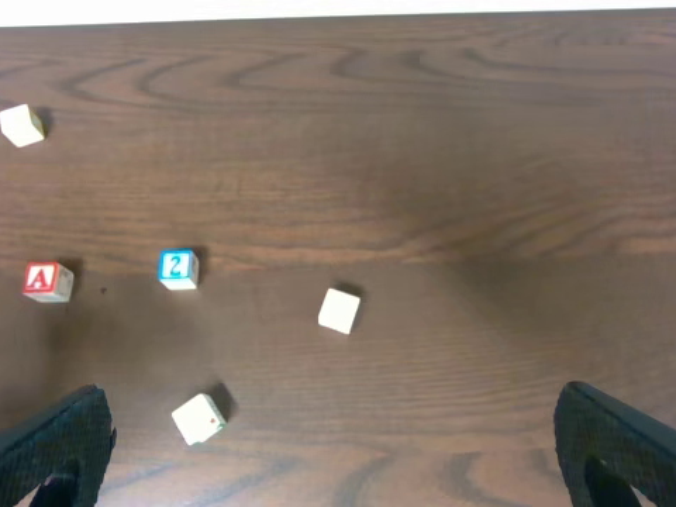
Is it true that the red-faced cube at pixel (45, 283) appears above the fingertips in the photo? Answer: yes
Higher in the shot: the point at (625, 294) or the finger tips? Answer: the point at (625, 294)
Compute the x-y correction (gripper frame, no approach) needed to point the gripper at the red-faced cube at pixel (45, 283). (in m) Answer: left by 0.264 m, down by 0.133 m
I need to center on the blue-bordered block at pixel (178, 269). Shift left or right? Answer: left
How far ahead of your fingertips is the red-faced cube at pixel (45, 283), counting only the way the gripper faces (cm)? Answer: 30.0 cm
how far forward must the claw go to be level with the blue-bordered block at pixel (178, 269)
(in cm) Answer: 31.1 cm
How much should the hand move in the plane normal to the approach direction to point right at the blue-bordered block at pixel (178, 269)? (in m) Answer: left by 0.141 m, down by 0.123 m
